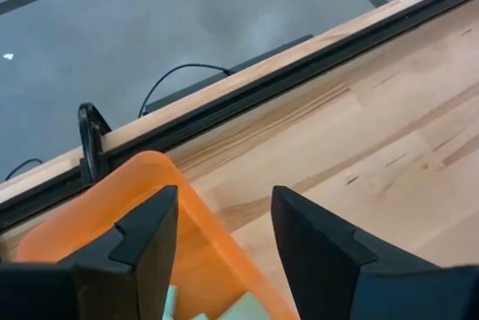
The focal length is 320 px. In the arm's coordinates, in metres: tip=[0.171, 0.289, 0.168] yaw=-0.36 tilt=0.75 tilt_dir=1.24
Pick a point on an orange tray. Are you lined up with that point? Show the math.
Orange tray: pixel (216, 273)
Going straight down, the gripper lands at: (219, 250)
Error right in the image ≈ -0.001 m
Error up in the image ≈ -0.019 m
Image right, in the arm's axes = (cos(yaw), sin(yaw)) = (cos(-0.36), sin(-0.36)) = (0.936, -0.352)
Image up, in the arm's axes = (-sin(yaw), cos(yaw)) = (0.352, 0.936)
Move = error right × image right + error up × image up = -0.001 × (0.936, -0.352) + (-0.019) × (0.352, 0.936) = (-0.008, -0.017) m
Goal = tip + move = (0.171, 0.289) + (-0.008, -0.017) = (0.163, 0.272) m
Distance to move = √((-0.008)² + (-0.017)²) = 0.019 m
Lined up (within 0.02 m)? 0.019 < 0.02, so yes
